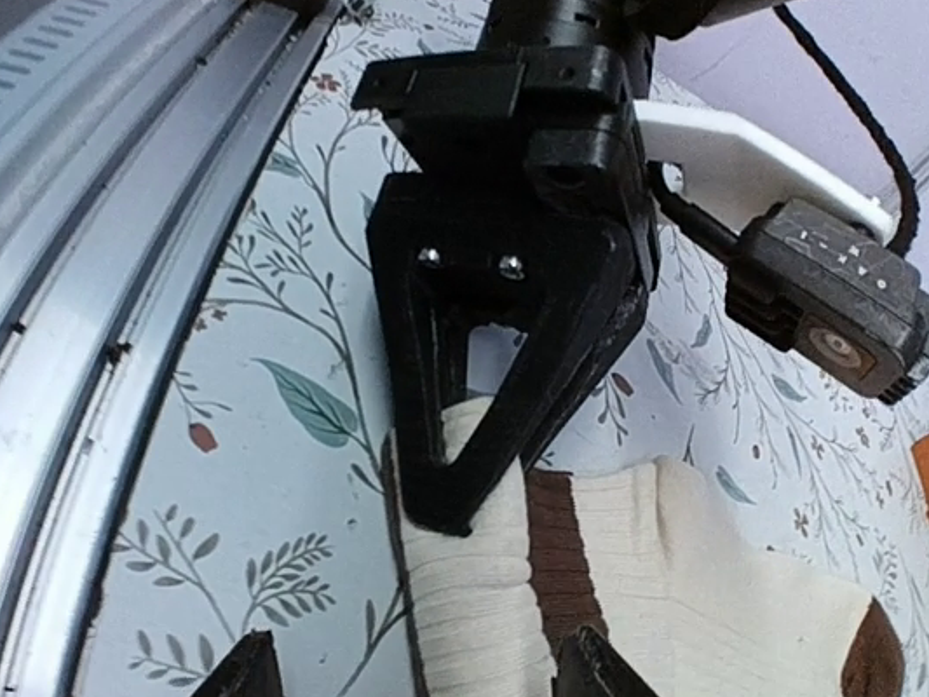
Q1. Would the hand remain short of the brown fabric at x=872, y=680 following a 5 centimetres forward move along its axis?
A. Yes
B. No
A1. B

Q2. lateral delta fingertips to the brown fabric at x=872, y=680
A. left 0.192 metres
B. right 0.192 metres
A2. B

